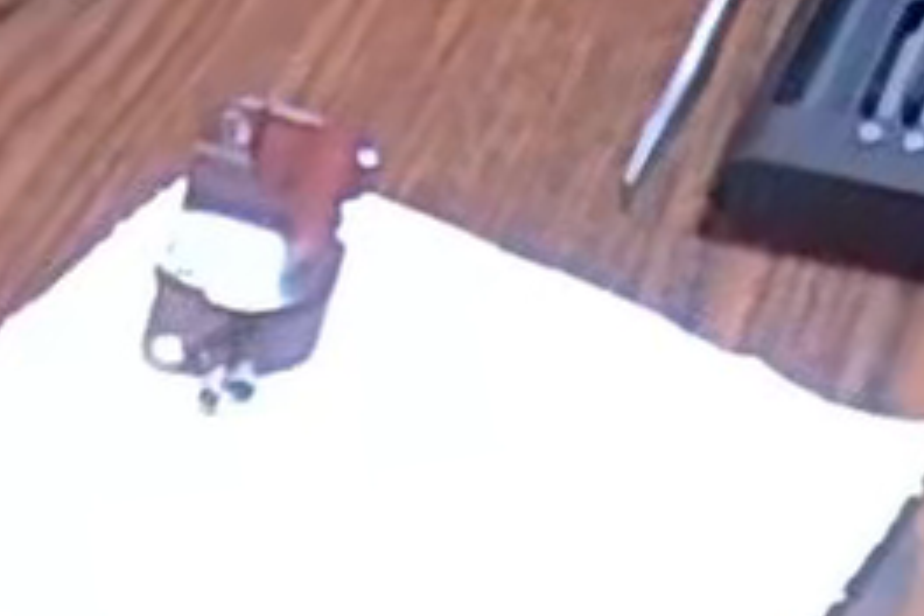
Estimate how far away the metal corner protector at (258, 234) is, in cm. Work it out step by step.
Edge pixels: (306, 109), (205, 409)
Actual span ≈ 4.9 cm
Apparent span = √((306 − 205)² + (409 − 109)²) = 317 px
Focal length ≈ 2670 px
Distance from the camera = focal length × actual span / apparent span = 2670 × 4.9 / 317 = 41.3 cm
